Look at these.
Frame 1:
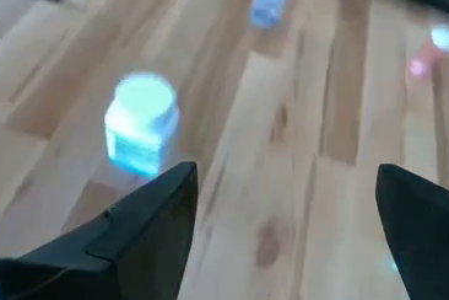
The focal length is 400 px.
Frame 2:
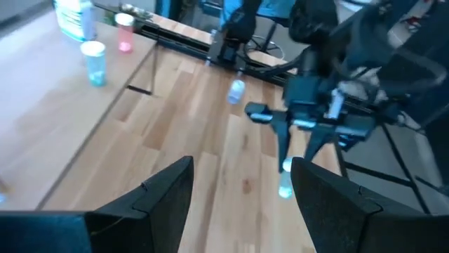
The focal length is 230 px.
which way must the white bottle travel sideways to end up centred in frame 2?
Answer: Right.
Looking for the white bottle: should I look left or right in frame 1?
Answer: Left.
